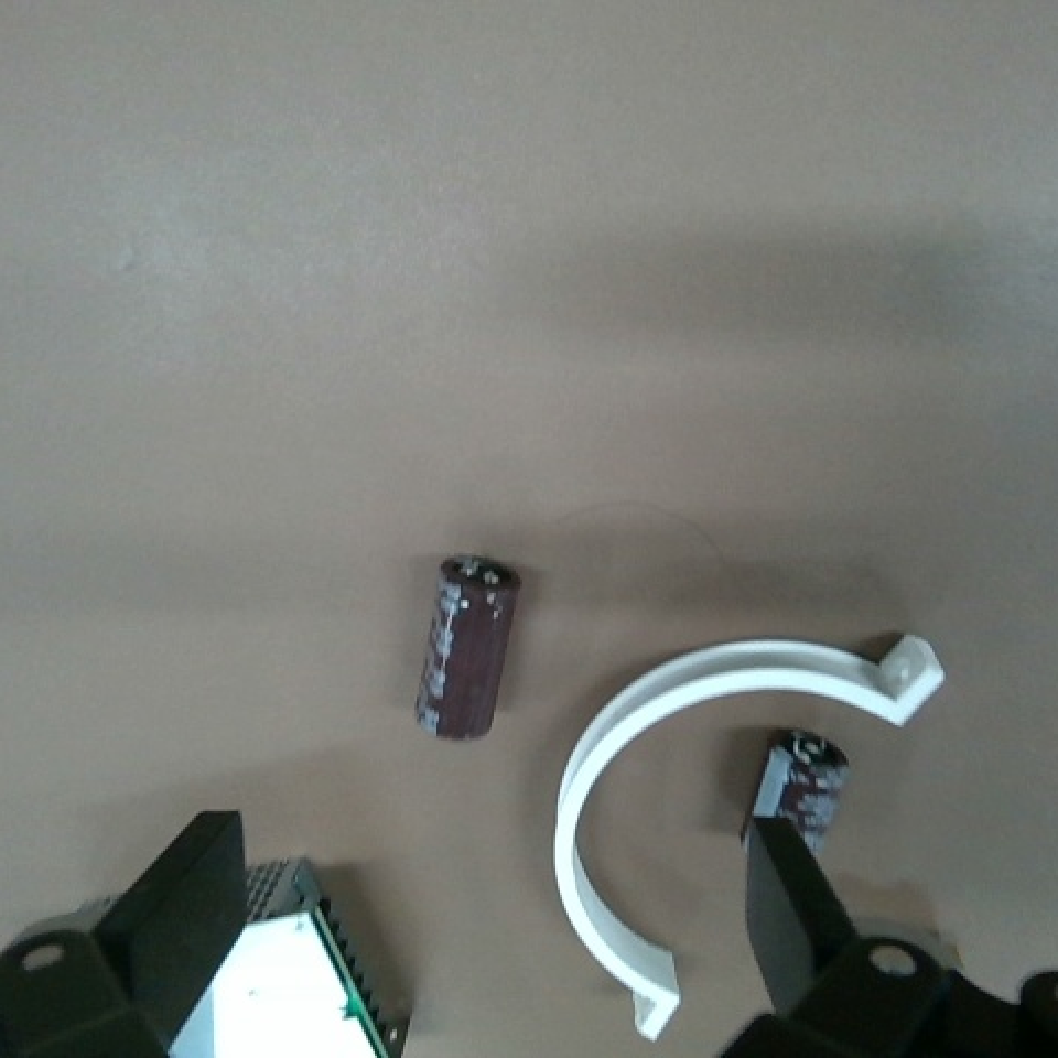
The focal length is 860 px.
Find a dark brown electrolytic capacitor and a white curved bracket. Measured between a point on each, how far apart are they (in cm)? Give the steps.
Dark brown electrolytic capacitor: at (477, 600), depth ≈ 29.5 cm
White curved bracket: at (891, 688), depth ≈ 30.9 cm
Offset across the image ≈ 15.3 cm
Depth offset = 30.9 - 29.5 = 1.4 cm
Distance = sqrt(offset across the image^2 + depth offset^2) = sqrt(15.3^2 + 1.4^2) = 15.4 cm
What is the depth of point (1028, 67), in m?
0.263
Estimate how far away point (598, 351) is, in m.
0.294
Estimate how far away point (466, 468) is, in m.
0.308
